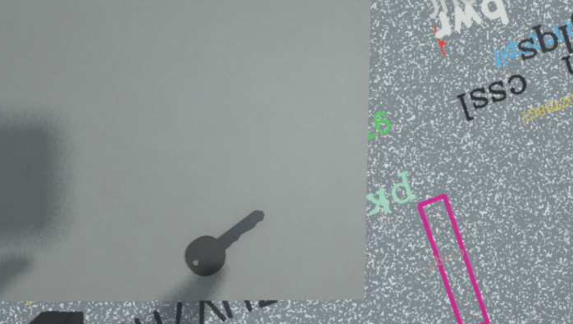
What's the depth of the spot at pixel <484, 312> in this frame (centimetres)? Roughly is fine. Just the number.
35
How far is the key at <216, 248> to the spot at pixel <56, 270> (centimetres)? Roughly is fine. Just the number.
9
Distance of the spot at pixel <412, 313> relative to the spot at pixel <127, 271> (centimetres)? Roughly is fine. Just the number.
17
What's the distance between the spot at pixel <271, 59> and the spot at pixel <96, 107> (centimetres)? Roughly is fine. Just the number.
11
